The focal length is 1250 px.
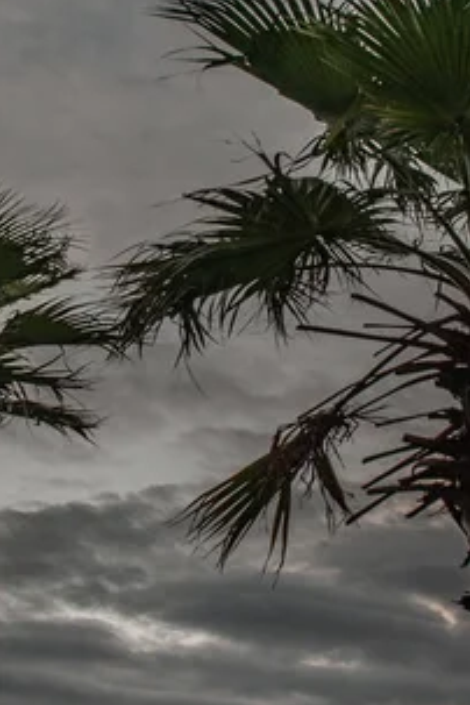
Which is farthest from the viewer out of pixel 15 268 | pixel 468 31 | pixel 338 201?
pixel 15 268

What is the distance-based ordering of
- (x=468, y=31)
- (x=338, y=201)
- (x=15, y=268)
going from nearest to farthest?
(x=468, y=31) → (x=338, y=201) → (x=15, y=268)

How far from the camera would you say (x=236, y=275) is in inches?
307

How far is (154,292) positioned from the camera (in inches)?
308

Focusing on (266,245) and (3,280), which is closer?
(266,245)

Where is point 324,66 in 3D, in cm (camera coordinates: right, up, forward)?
(51, 164, 710)

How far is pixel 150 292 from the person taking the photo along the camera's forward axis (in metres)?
7.84

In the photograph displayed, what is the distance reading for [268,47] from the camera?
7.27m

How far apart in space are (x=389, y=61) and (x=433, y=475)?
2.28m

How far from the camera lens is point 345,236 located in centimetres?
752

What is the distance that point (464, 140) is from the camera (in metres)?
6.57

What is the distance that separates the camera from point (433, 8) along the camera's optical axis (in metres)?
6.17

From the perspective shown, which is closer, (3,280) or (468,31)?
(468,31)

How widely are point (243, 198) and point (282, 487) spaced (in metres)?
2.14

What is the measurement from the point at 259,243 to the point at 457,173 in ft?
4.14

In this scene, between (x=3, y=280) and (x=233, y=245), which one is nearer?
(x=233, y=245)

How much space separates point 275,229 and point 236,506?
2166 mm

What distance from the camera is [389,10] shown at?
20.6 ft

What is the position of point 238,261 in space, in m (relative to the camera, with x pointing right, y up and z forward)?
(0.02, 0.56, 7.64)

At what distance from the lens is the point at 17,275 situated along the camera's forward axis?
10132 millimetres

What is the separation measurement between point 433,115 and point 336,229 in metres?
1.19

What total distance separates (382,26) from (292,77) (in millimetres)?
1039

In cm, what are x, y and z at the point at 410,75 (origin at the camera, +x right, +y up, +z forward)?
(89, 140, 630)
